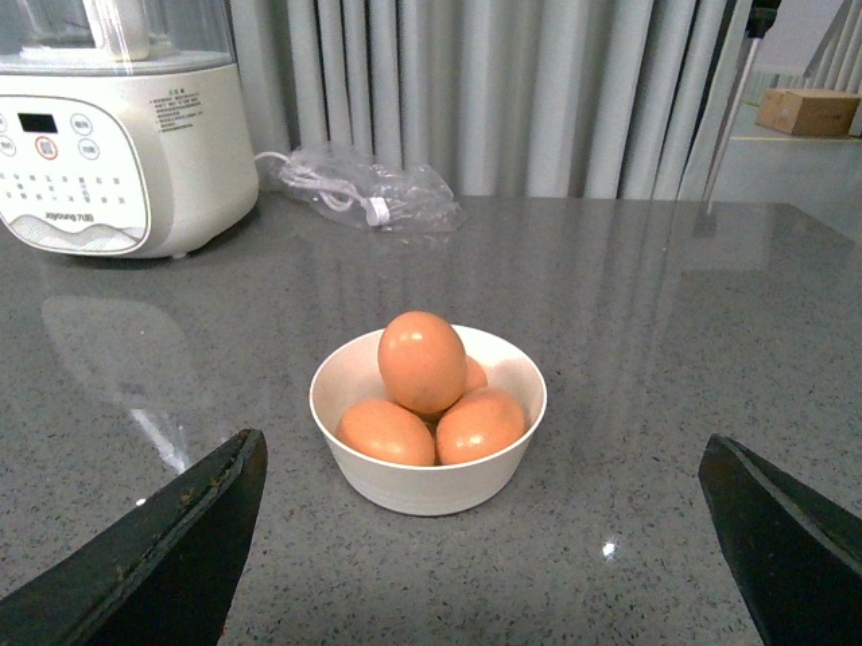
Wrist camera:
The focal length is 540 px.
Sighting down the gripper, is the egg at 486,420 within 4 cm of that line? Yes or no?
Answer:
No
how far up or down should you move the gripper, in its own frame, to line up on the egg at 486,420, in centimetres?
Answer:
Down: 9.6 cm
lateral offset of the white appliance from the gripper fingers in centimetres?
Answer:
Left: 25.7 cm
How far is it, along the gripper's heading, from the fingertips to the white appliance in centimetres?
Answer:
36.7 cm
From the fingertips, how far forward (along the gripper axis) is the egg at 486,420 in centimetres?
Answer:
12.4 cm
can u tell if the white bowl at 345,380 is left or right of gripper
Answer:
Left
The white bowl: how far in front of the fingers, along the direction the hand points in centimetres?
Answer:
16.7 cm
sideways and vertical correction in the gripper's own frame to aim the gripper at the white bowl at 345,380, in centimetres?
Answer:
Left: 5.6 cm, then down: 10.3 cm
